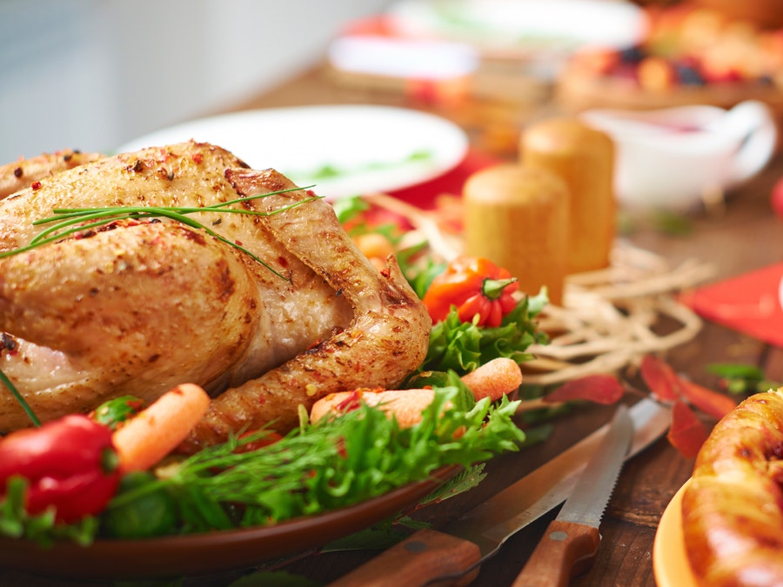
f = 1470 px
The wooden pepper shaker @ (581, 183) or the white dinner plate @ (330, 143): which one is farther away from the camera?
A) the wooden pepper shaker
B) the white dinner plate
B)
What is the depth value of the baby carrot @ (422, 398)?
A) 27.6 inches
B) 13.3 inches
A)
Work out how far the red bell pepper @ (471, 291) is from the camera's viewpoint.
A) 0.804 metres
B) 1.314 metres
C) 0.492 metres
A)
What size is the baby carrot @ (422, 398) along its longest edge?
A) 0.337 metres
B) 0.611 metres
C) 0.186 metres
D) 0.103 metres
D)
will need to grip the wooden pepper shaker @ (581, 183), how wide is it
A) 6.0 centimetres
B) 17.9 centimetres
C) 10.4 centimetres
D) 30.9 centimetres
A)
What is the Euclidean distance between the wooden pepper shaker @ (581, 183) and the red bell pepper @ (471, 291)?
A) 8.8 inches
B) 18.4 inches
A)
